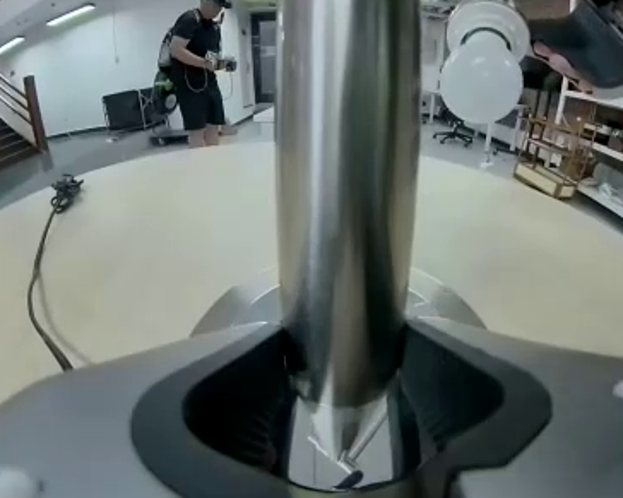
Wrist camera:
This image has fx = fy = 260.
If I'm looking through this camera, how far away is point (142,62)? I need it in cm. The camera is 336.2 centimeters from point (142,62).
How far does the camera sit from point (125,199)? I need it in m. It's 0.346 meters away.
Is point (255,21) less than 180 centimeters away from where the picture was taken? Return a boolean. False
